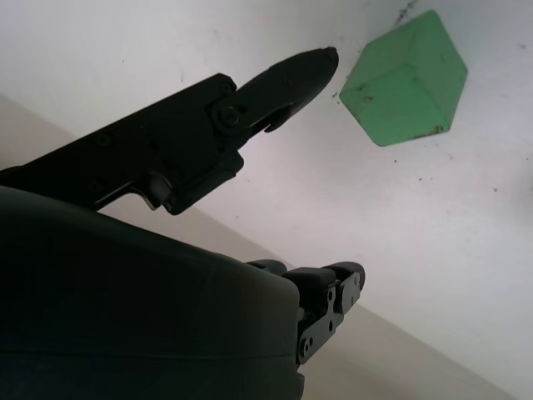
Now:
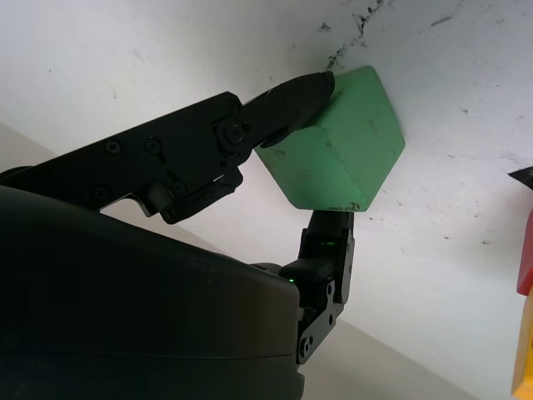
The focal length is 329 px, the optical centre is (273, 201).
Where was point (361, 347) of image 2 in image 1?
[393, 345]
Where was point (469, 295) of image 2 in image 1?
[515, 257]
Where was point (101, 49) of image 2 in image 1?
[181, 31]
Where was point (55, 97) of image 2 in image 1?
[120, 89]
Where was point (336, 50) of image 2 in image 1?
[406, 3]
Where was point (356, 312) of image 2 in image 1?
[393, 300]
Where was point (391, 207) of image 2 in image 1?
[442, 161]
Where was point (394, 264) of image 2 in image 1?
[439, 231]
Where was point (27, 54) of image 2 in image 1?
[105, 47]
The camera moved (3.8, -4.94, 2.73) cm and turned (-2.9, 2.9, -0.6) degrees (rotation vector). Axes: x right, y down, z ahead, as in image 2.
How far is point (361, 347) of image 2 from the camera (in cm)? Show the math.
Same point in image 1: (393, 345)
Lens distortion: small
Corrected for the turn = (393, 345) rotated by (2.9, -2.9, 0.6) degrees = (371, 324)
Disparity in y = 324 - 347 = -23 px
Pixels from centre = 324 - 201 = 123 px
Depth = (focal length · move down - pixels from centre · move ahead) / disparity = (329 · (-4.94) - 123 · 2.73) / (-23) = (-1625.26 - 335.79) / (-23) = -1961.05 / (-23) = 85.3 cm
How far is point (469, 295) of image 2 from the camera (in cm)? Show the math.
Same point in image 1: (515, 257)
Lens distortion: small
Corrected for the turn = (515, 257) rotated by (2.9, -2.9, 0.6) degrees = (488, 241)
Disparity in y = 241 - 295 = -54 px
Pixels from centre = 241 - 201 = 40 px
Depth = (focal length · move down - pixels from centre · move ahead) / disparity = (329 · (-4.94) - 40 · 2.73) / (-54) = (-1625.26 - 109.2) / (-54) = -1734.46 / (-54) = 32.1 cm
